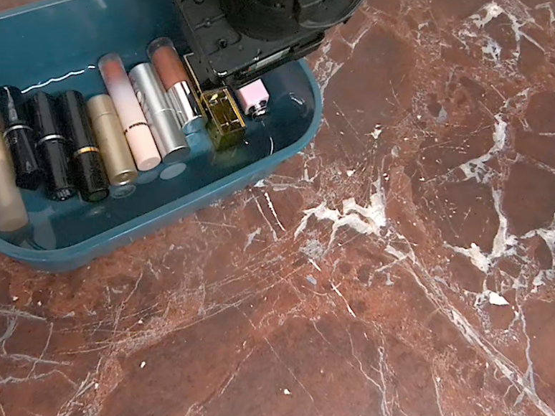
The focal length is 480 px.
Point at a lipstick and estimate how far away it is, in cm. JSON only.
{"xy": [111, 66], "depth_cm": 37.4}
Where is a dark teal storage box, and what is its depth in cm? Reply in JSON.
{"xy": [35, 45], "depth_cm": 34.7}
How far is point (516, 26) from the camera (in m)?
0.535
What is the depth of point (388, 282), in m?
0.375
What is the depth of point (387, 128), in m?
0.437
